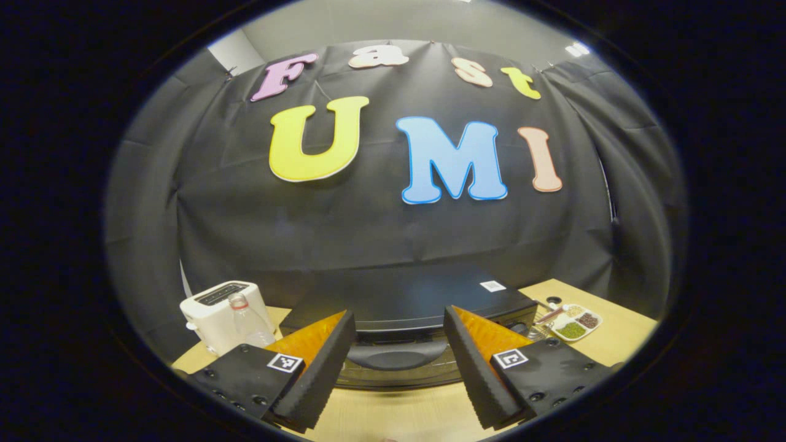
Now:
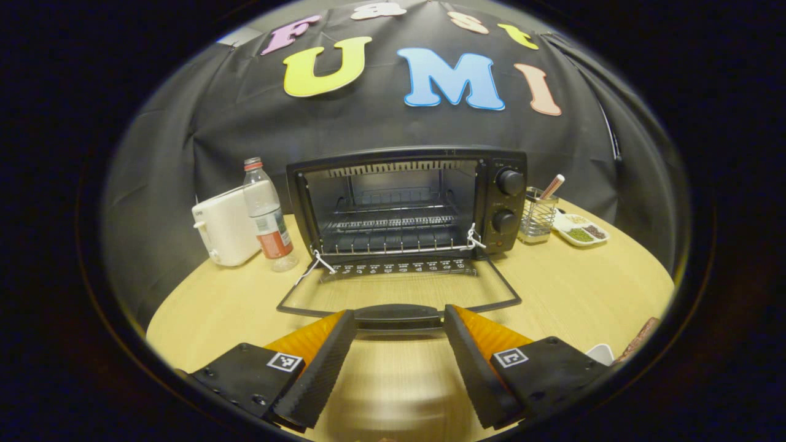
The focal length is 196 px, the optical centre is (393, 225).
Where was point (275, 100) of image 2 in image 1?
[261, 177]
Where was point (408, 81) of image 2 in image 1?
[407, 168]
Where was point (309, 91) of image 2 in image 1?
[296, 175]
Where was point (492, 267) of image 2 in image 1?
hidden
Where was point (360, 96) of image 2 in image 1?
[353, 185]
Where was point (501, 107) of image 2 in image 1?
[503, 194]
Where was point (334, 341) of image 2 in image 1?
on the gripper
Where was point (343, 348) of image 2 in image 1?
on the gripper
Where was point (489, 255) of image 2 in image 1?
hidden
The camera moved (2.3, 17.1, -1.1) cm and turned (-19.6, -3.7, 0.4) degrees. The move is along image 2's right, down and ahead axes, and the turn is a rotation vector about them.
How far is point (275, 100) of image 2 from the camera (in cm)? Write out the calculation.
In image 1: (261, 177)
Lens distortion: too large to triangulate
Depth by eye ≈ 46.8 cm
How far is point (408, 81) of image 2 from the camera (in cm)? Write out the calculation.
In image 1: (407, 168)
Lens distortion: too large to triangulate
Depth by eye ≈ 47.4 cm
